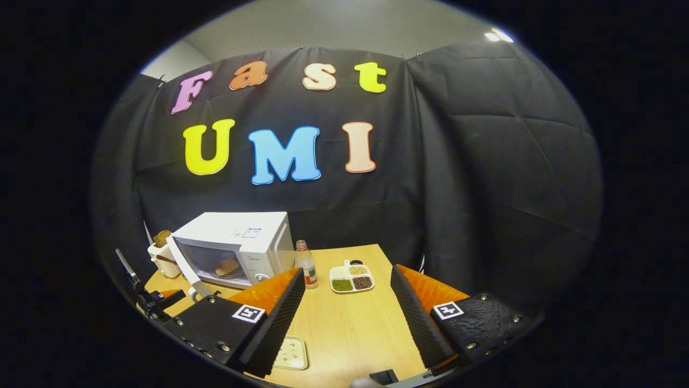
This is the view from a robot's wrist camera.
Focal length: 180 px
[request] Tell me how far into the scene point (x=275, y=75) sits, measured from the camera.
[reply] Point (x=275, y=75) sits 61.8 cm from the camera.
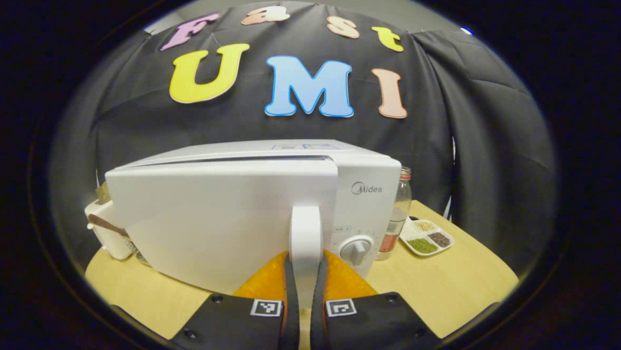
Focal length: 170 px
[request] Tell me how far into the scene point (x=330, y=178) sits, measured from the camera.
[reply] Point (x=330, y=178) sits 13.2 cm from the camera.
